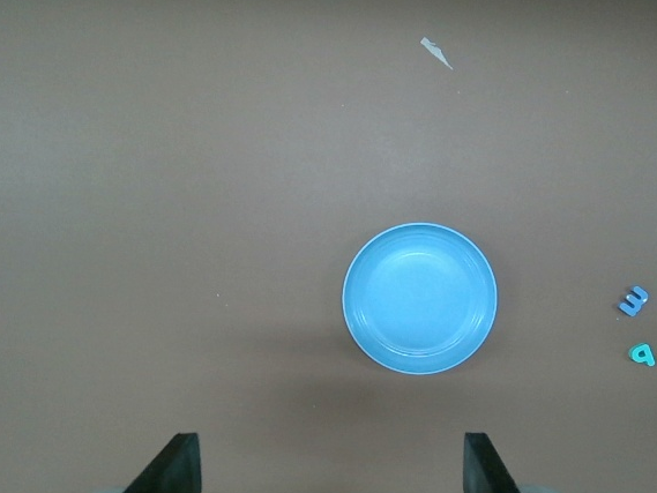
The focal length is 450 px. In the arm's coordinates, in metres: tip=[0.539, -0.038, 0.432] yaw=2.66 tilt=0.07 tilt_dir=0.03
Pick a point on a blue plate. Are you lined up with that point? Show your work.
Blue plate: at (420, 285)
Going straight down, the gripper lands at: (372, 281)
Offset right in the image ~ 0.062 m
Offset up in the image ~ -0.007 m
Image right, in the arm's axes = (cos(yaw), sin(yaw)) = (cos(2.66), sin(2.66)) = (-0.886, 0.463)
Image up, in the arm's axes = (-sin(yaw), cos(yaw)) = (-0.463, -0.886)
Move = offset right * image right + offset up * image up = 0.062 * (-0.886, 0.463) + (-0.007) * (-0.463, -0.886) = (-0.052, 0.035) m
Target = tip + move = (0.539, -0.038) + (-0.052, 0.035) = (0.487, -0.003) m
Length of the move = sqrt((-0.052)**2 + 0.035**2) = 0.063 m
Lined up (within 0.02 m)? 0.063 >= 0.02, so no
